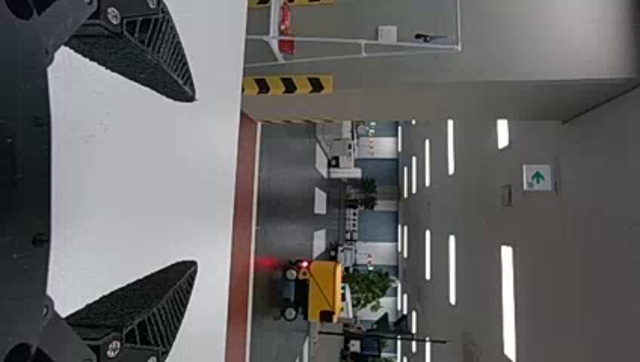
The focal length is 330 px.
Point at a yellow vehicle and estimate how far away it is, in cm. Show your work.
Position in the image: (314, 276)
Edge pixels: (312, 263), (312, 320)
Size in the image = 320 - 263 = 57 px
Physical size ~ 70.9 cm
Depth = focal length * physical size / size in the image = 330 * 70.9 / 57 = 410.5 cm
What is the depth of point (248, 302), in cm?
312.5
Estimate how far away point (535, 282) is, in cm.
317.3
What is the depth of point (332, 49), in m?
2.23
